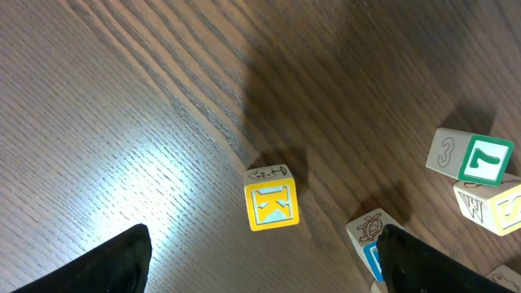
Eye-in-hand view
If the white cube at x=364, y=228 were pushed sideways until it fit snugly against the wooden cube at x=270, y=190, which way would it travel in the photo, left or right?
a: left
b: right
a
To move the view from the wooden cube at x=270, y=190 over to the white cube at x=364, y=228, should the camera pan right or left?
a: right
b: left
a
